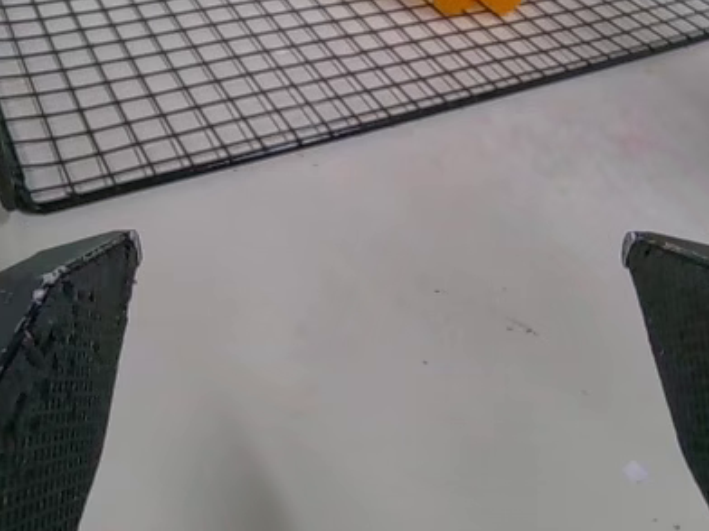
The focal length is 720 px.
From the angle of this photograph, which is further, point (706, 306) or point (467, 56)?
point (467, 56)

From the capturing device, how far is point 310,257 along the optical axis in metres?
0.209

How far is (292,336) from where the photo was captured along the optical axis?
191 millimetres

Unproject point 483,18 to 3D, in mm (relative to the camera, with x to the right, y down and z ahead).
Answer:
(57, -109, 312)

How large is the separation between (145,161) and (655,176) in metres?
0.175

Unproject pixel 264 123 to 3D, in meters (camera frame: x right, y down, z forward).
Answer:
(-0.031, -0.050, 0.248)

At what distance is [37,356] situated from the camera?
68mm

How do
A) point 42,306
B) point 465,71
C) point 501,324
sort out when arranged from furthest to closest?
point 465,71 > point 501,324 > point 42,306

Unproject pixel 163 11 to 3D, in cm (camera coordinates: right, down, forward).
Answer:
(-7.9, -10.5, 28.6)

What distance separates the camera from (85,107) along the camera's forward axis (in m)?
0.242

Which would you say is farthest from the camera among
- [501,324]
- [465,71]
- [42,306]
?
[465,71]

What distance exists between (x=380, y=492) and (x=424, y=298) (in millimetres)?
58

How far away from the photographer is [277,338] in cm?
19.0

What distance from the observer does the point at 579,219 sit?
0.235 meters

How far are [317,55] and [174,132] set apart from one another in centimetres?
7.3

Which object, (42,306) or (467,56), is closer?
(42,306)

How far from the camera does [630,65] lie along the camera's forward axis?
0.988 feet

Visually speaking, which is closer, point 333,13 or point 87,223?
point 87,223

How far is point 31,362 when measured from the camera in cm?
6.7

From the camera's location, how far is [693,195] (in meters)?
0.249

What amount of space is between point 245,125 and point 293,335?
8.9cm

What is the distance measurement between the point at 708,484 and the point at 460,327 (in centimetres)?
11.4

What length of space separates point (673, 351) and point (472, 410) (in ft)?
0.307
